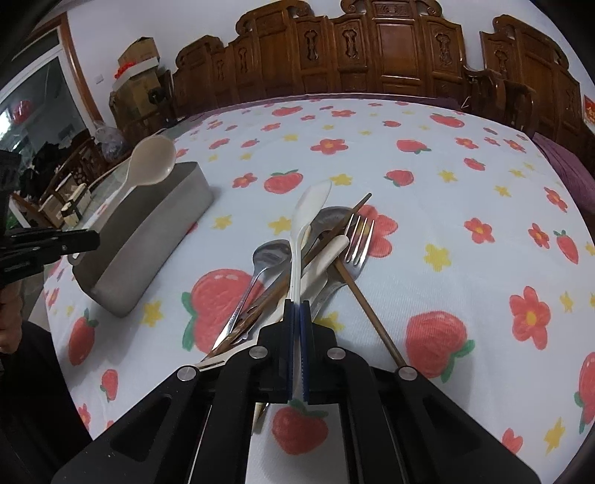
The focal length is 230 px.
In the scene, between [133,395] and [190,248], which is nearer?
[133,395]

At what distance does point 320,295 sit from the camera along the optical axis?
0.539ft

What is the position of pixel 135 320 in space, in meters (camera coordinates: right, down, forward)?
(-0.166, 0.071, 0.186)

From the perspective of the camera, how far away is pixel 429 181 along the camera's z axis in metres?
0.226

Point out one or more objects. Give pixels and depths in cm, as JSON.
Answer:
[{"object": "fork", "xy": [359, 231], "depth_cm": 19.0}, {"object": "metal spoon", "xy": [270, 257], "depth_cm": 19.9}, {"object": "small white spoon", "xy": [311, 201], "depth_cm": 16.4}, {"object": "white cloth", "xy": [428, 209], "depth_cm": 20.0}]

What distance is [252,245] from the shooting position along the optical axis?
0.710 ft

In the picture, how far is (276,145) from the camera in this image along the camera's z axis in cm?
36.1

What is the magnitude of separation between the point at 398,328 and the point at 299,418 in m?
0.088

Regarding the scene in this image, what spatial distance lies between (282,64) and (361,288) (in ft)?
4.626

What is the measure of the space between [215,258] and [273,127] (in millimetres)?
344

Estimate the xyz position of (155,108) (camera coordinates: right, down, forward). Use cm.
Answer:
(-118.2, -119.8, 136.9)

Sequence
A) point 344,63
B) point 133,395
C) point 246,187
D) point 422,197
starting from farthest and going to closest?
point 344,63, point 246,187, point 422,197, point 133,395

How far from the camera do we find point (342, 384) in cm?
6.8

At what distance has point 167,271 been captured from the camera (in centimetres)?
22.1

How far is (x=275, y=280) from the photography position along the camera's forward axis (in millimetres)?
184

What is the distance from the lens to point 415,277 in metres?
0.159

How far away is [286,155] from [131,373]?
340 mm

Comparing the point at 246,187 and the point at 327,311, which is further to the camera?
the point at 246,187
